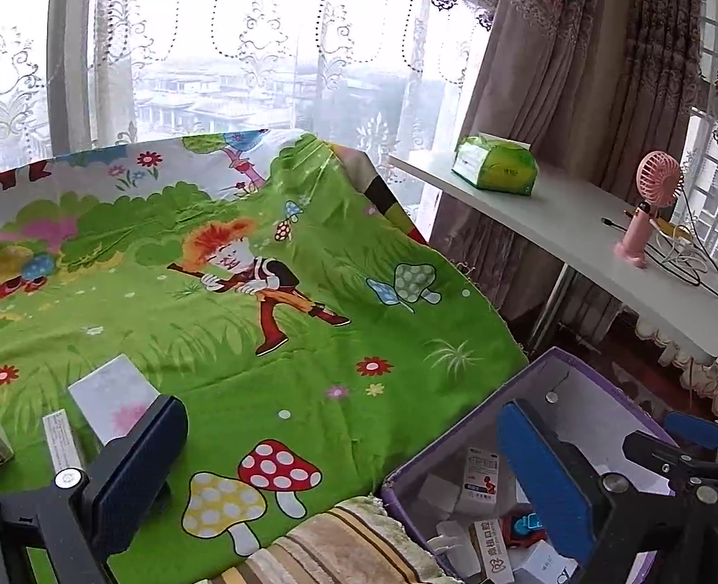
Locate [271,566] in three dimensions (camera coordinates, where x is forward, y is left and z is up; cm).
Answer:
(17.3, 4.8, -15.8)

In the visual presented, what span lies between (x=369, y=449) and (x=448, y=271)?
9.91 inches

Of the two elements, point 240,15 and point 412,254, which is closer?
point 412,254

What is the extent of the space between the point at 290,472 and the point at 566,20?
3.830 feet

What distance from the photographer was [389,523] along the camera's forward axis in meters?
0.227

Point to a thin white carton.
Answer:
(60,443)

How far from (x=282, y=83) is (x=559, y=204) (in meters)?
0.601

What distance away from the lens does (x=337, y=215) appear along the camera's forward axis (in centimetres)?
51.5

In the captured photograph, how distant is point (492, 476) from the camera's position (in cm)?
35.8

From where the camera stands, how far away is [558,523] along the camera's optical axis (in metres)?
0.069

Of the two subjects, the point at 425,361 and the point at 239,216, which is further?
the point at 239,216

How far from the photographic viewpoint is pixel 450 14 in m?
0.751

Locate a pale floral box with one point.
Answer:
[113,399]

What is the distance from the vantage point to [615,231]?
617 mm

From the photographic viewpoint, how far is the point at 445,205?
1040 mm

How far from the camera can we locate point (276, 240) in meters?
0.524

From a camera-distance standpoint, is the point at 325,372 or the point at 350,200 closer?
the point at 325,372

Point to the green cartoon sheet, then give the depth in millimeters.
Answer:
[224, 331], 392 millimeters

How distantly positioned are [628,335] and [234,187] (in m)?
1.711

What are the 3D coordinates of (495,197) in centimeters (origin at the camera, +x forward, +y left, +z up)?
(61.1, -23.4, 16.0)
